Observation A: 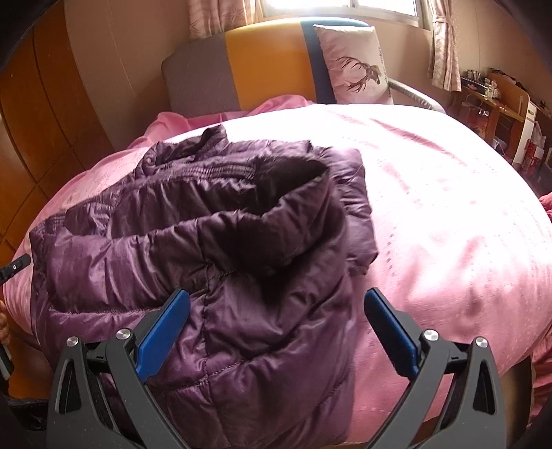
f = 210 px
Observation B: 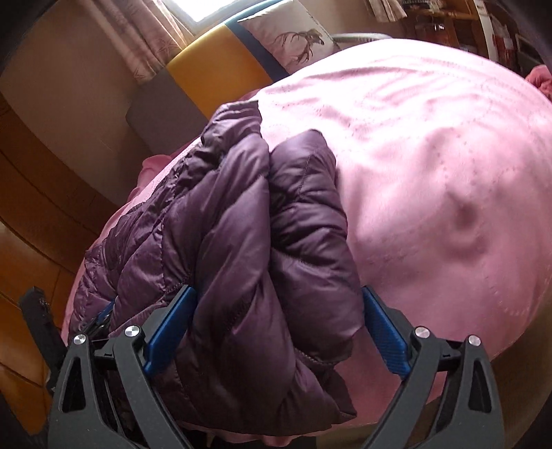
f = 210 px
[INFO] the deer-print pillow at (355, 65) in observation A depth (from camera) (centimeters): 70.8
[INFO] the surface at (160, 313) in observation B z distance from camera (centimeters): 8.5
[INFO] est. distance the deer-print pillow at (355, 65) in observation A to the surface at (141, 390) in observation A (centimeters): 112.5
